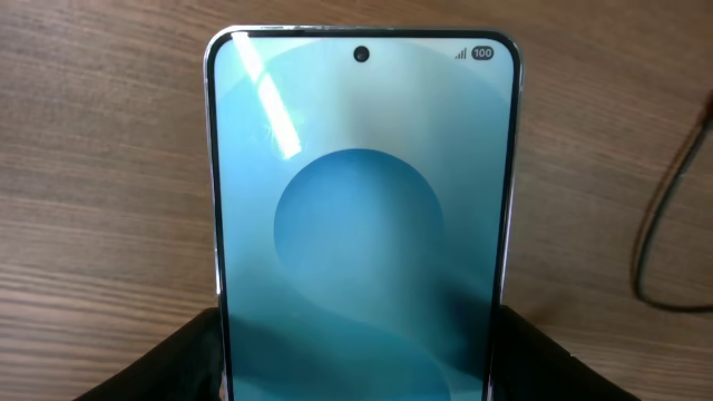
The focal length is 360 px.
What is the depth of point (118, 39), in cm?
15.9
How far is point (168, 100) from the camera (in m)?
0.17
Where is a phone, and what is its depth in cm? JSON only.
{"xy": [362, 115], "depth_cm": 8.0}
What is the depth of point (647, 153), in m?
0.23
